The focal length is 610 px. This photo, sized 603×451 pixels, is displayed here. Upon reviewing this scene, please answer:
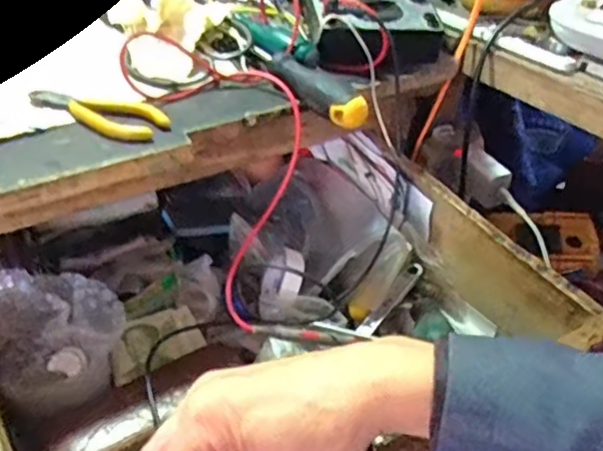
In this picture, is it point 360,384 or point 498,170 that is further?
point 498,170

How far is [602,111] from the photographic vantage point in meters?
0.485

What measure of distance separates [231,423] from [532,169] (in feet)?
2.491

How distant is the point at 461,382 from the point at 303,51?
0.997ft

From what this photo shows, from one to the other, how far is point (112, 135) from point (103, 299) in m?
0.115

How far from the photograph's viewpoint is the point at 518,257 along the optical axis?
1.552 feet

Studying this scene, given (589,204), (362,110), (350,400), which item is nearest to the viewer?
(350,400)

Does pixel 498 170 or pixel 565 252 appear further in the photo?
pixel 565 252

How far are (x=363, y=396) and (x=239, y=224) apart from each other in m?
0.267

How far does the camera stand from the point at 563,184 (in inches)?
36.39

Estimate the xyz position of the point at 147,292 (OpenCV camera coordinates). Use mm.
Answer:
(-127, 55, 498)

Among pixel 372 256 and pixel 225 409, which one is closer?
pixel 225 409

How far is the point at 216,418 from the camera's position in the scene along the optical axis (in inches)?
11.28

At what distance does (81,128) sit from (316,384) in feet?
0.800

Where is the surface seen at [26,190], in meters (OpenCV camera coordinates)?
(-0.165, -0.021, 0.364)

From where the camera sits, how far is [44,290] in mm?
423

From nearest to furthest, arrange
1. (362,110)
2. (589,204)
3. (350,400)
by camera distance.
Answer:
(350,400) < (362,110) < (589,204)

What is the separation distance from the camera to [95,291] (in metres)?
0.426

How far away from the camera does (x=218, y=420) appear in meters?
0.286

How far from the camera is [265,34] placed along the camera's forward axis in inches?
19.78

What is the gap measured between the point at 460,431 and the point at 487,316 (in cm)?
24.8

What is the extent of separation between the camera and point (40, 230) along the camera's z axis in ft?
1.678

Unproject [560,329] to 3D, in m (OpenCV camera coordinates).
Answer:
(0.195, 0.079, 0.458)
